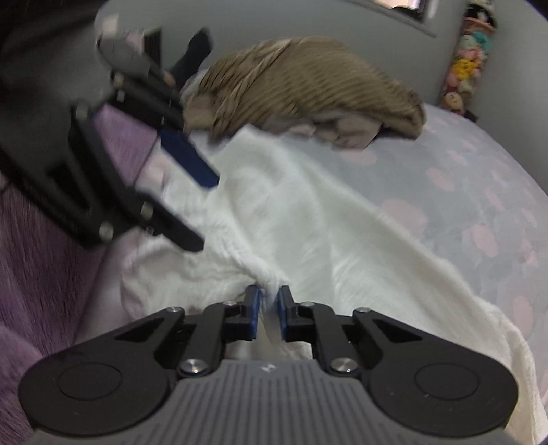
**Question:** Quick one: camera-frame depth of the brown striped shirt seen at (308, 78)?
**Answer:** Maybe 39.4 centimetres.

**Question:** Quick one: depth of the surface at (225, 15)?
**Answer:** Maybe 92.3 centimetres.

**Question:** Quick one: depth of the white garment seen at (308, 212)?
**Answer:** Maybe 21.1 centimetres.

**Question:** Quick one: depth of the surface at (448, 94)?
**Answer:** Maybe 141.1 centimetres.

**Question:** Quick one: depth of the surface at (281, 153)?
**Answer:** Maybe 27.6 centimetres.

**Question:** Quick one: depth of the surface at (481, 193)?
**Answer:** Maybe 40.6 centimetres.

